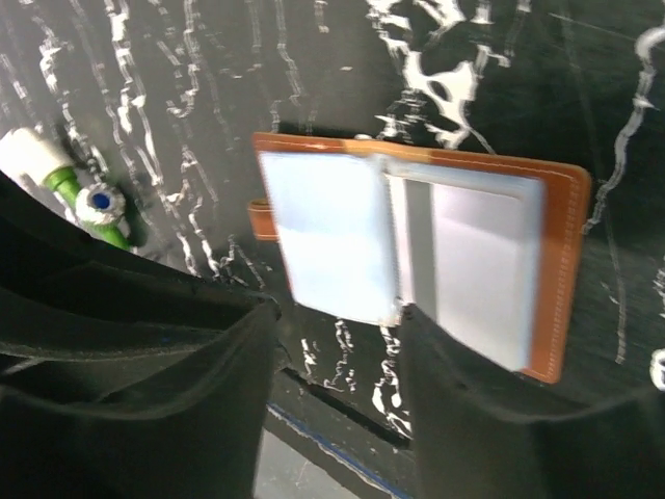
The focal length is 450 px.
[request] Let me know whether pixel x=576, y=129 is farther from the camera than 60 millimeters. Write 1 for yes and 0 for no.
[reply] 1
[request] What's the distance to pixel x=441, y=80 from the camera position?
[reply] 164 millimeters
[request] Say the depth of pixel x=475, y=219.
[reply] 171 millimeters
